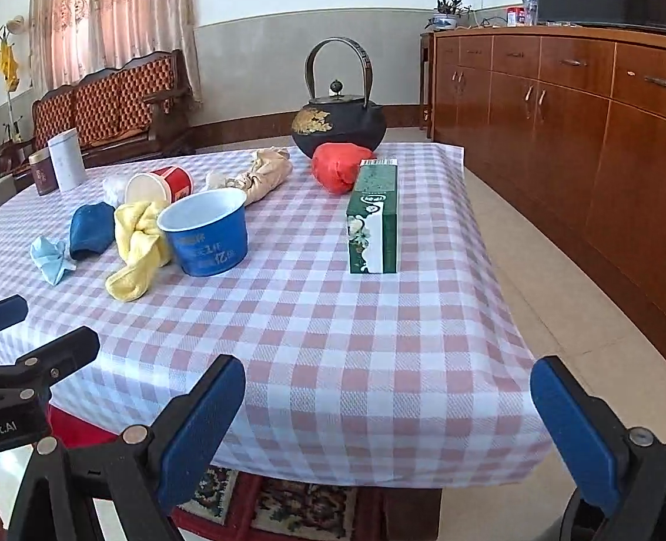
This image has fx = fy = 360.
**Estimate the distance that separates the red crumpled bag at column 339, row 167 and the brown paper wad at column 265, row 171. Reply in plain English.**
Somewhere around 4.2 in.

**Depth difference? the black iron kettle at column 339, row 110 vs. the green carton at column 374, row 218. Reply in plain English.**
8.7 in farther.

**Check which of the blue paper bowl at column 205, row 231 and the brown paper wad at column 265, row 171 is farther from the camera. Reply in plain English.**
My answer is the brown paper wad.

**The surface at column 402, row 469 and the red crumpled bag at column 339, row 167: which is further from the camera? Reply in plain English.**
The red crumpled bag at column 339, row 167.

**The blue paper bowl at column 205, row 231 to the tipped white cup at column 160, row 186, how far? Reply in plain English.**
Looks like 6.2 in.

